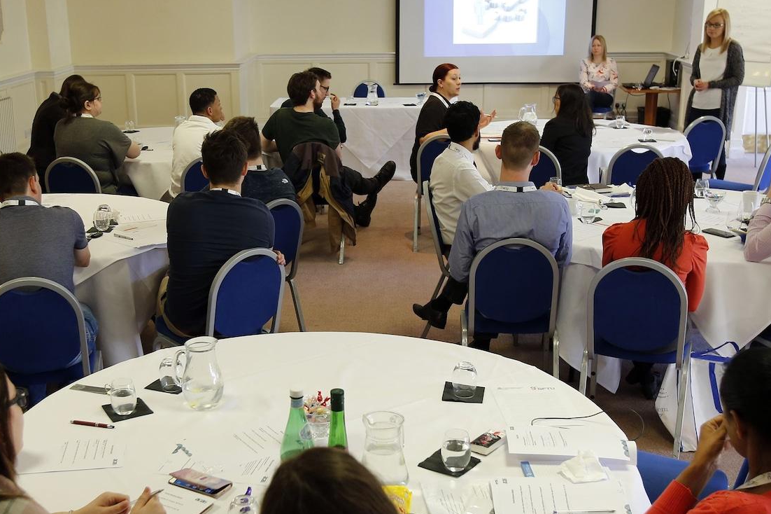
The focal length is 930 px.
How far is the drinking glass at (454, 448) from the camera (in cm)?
236.7
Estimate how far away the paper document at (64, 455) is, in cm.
244.3
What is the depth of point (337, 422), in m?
2.273
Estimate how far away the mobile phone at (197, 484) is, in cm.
227.9
